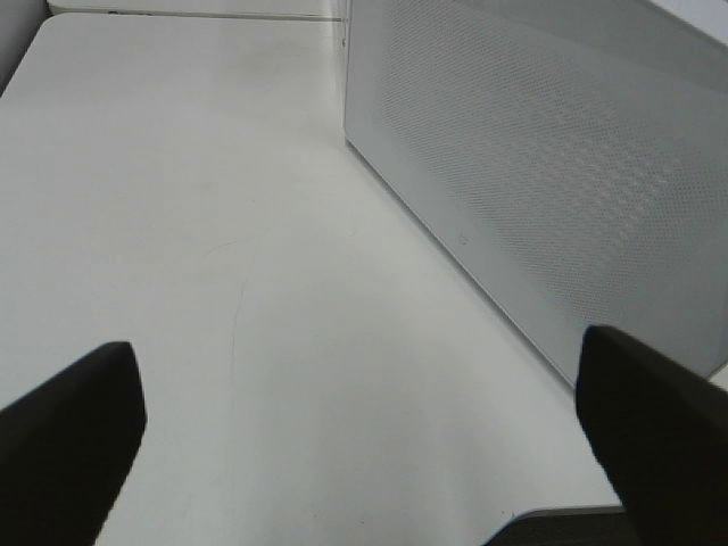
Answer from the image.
**Estimate how far from the lens pixel (307, 61) is. Give it in centimetres. Round it. Write numbers in words.**
Sixty-seven centimetres

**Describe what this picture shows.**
A grey object with a finely dotted face stands on a plain white surface, with dark gripper fingers showing at the lower left and lower right edges.

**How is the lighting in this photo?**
Bright and fairly even.

**Find the depth of pixel (196, 232). Give it in centimetres. Round it. Write numbers in words.**
Forty-seven centimetres

**How far off is the white table seen at (229, 228) from whoever took this picture? Give it in centimetres. Round it. Write numbers in words.**
Forty-eight centimetres

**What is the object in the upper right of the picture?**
It is a grey panel or box-like object with a finely dotted, mesh-like surface.

**Depth reading at pixel (473, 223)? Give it in centimetres. Round it. Write numbers in words.**
Forty-three centimetres

